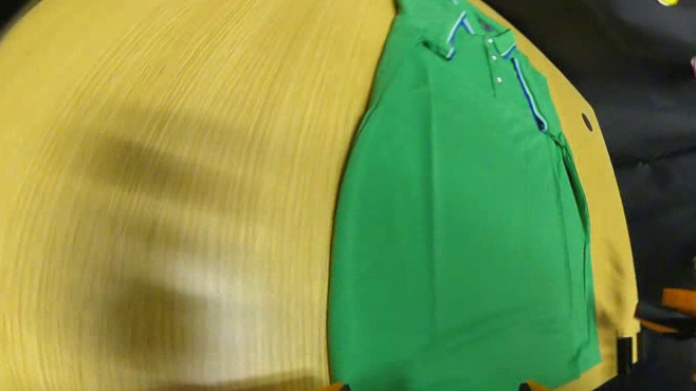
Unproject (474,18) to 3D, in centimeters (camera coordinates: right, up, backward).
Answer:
(15.0, 29.6, -39.8)

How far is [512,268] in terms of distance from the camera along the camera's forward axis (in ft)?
0.78

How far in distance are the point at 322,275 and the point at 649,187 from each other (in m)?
1.12

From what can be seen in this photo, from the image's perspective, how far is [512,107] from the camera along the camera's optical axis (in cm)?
35.7

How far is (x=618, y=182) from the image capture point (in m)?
0.81

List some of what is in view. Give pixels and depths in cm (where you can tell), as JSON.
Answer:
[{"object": "pale wooden table", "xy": [117, 188]}, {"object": "shirt", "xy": [456, 230], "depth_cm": 21.8}]

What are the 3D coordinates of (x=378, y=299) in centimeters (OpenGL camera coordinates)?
(1.4, -6.0, -16.5)

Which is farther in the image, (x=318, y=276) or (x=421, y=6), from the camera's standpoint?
(x=421, y=6)

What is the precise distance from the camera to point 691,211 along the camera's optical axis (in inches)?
27.02

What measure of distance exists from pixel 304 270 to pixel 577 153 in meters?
0.53

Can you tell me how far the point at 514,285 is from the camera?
0.23 m

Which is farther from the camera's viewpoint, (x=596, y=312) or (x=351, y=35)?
(x=596, y=312)

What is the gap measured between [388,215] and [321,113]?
81 millimetres

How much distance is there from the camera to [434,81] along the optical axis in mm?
277

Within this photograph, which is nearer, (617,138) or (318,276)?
(318,276)

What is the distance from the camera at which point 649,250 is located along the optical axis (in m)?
0.87

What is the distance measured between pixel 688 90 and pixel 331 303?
96.9cm

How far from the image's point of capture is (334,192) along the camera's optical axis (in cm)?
18.3
